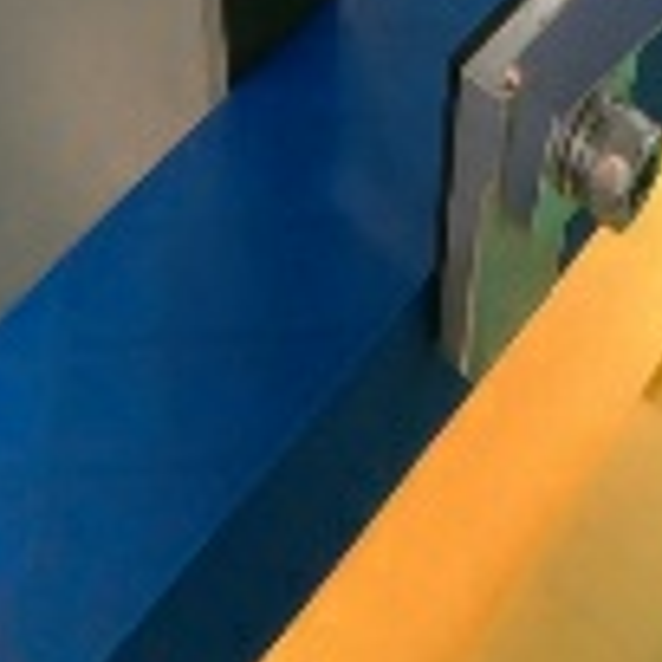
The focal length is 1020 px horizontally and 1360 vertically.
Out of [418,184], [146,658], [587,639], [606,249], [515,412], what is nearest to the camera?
[146,658]

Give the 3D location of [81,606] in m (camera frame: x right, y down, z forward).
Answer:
(-0.026, 0.022, 0.106)

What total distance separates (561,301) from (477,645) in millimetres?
71

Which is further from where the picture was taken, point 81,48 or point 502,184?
point 81,48

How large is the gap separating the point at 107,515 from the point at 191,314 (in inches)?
0.92

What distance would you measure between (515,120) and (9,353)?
0.209 ft

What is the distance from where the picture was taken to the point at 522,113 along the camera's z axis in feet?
0.356

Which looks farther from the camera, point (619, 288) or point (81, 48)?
point (81, 48)

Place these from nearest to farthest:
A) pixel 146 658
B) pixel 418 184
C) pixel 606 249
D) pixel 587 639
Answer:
1. pixel 146 658
2. pixel 418 184
3. pixel 587 639
4. pixel 606 249

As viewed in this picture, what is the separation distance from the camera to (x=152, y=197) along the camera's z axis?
0.446ft

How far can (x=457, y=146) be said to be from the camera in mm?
113

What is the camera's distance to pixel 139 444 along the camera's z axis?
116 millimetres

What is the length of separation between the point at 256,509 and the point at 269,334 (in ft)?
0.058

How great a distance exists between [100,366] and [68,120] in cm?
23.0

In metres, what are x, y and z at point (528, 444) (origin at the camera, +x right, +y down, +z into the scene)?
(0.044, 0.019, 0.224)

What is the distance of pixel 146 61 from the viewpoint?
1.146ft

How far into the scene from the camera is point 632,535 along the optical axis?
0.205 m

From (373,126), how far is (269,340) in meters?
0.031

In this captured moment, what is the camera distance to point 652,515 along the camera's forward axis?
0.207 m

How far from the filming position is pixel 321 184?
136mm

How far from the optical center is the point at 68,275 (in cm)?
13.0

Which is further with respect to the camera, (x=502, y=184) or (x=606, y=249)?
(x=606, y=249)

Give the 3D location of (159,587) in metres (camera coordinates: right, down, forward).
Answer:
(-0.018, 0.020, 0.106)
